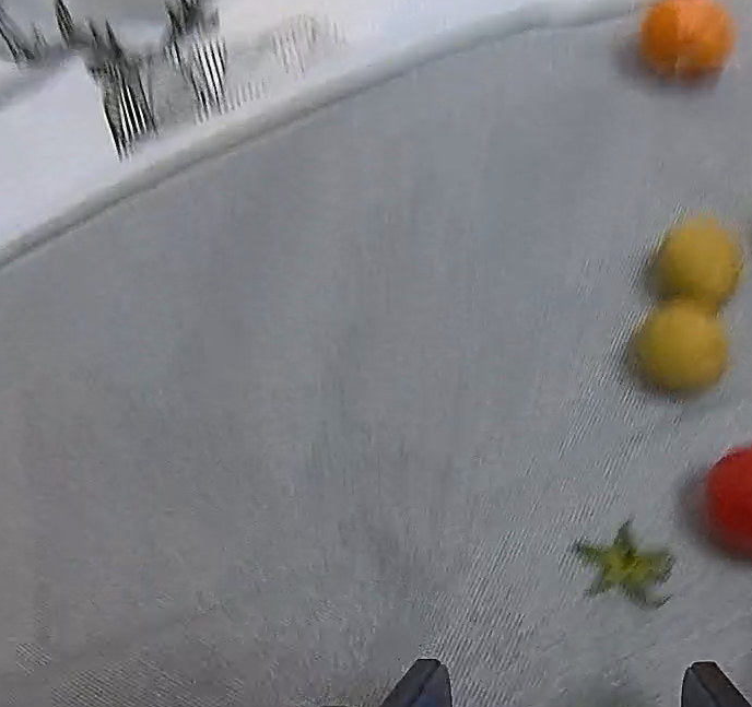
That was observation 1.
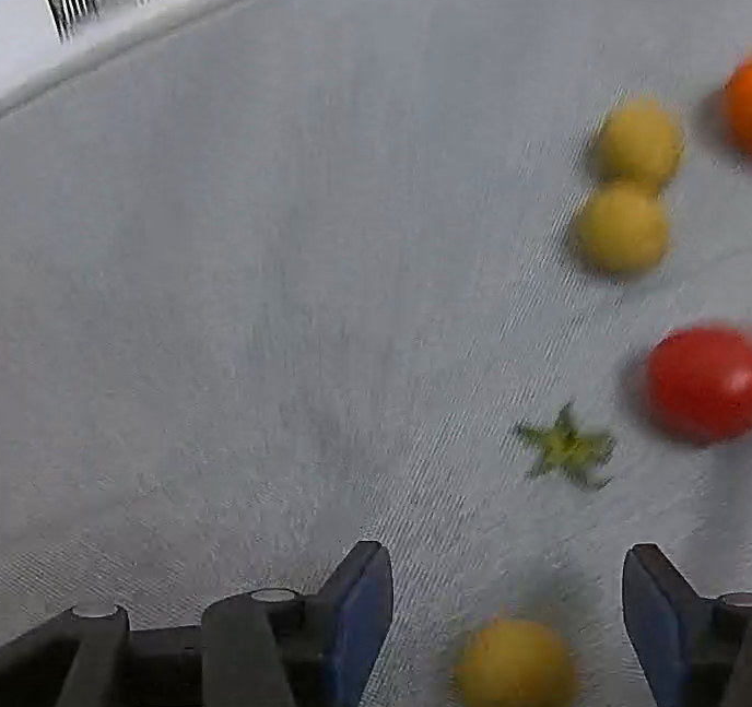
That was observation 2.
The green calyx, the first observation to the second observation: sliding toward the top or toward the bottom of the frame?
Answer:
toward the top
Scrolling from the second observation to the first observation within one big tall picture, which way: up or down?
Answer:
up
